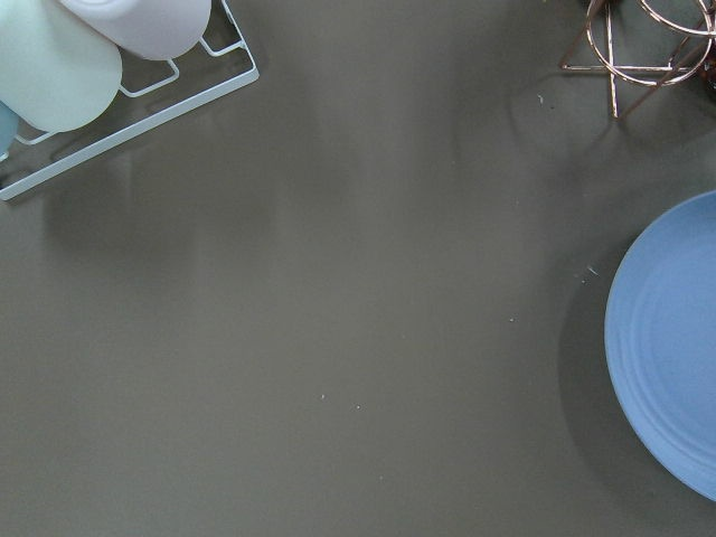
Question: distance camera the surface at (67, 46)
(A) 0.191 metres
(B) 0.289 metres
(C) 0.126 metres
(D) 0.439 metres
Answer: (B)

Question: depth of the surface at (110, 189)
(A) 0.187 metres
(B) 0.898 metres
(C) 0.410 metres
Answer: (C)

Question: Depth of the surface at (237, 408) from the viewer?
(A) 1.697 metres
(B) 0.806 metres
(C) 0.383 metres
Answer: (C)

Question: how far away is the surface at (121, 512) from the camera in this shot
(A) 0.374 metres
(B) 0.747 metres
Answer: (A)

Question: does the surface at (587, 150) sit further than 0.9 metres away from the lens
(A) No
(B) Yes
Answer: (A)

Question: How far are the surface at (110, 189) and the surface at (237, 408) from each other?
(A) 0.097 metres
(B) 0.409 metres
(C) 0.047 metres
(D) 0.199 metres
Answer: (D)

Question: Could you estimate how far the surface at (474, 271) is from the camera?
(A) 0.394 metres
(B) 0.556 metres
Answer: (A)

